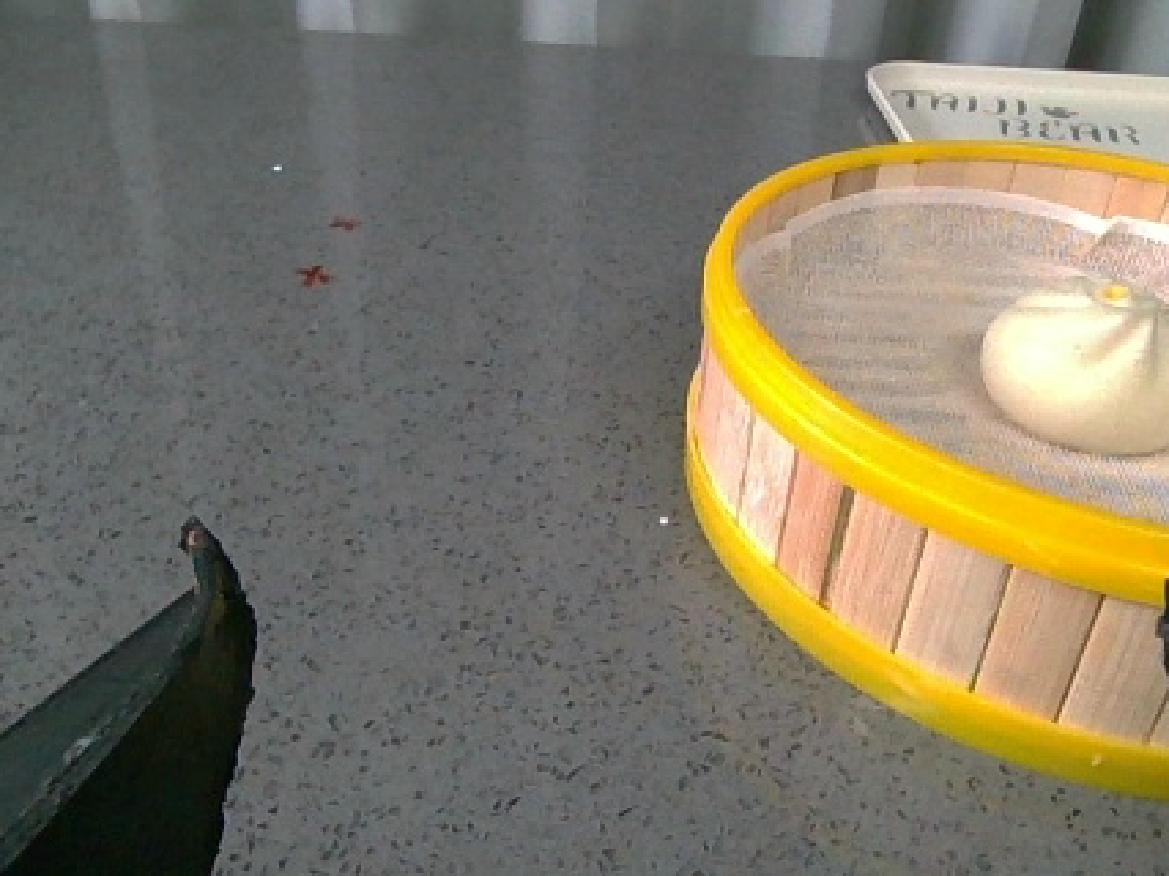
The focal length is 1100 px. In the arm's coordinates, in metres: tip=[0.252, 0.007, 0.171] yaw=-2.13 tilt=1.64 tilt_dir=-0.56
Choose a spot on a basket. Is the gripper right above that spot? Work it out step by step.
Basket: at (932, 559)
Going straight down, the gripper lands: below the picture
Offset right in the picture ≈ 0.064 m
Offset up in the picture ≈ 0.107 m
Picture right, in the arm's axes = (cos(yaw), sin(yaw)) = (cos(-2.13), sin(-2.13)) = (-0.531, -0.848)
Picture up, in the arm's axes = (-sin(yaw), cos(yaw)) = (0.848, -0.531)
Move = offset right × picture right + offset up × picture up = 0.064 × (-0.531, -0.848) + 0.107 × (0.848, -0.531) = (0.057, -0.111) m
New position = tip + move = (0.252, 0.007) + (0.057, -0.111) = (0.309, -0.104) m
Distance to move = √(0.057² + (-0.111)²) = 0.125 m
Lined up (within 0.02 m)? 0.125 ≥ 0.02, so no
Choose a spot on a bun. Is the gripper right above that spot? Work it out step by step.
Bun: at (1096, 365)
Going straight down, the gripper lands: below the picture
Offset right in the picture ≈ 0.123 m
Offset up in the picture ≈ 0.174 m
Picture right, in the arm's axes = (cos(yaw), sin(yaw)) = (cos(-2.13), sin(-2.13)) = (-0.531, -0.848)
Picture up, in the arm's axes = (-sin(yaw), cos(yaw)) = (0.848, -0.531)
Move = offset right × picture right + offset up × picture up = 0.123 × (-0.531, -0.848) + 0.174 × (0.848, -0.531) = (0.082, -0.197) m
New position = tip + move = (0.252, 0.007) + (0.082, -0.197) = (0.334, -0.190) m
Distance to move = √(0.082² + (-0.197)²) = 0.213 m
Lined up (within 0.02 m)? 0.213 ≥ 0.02, so no
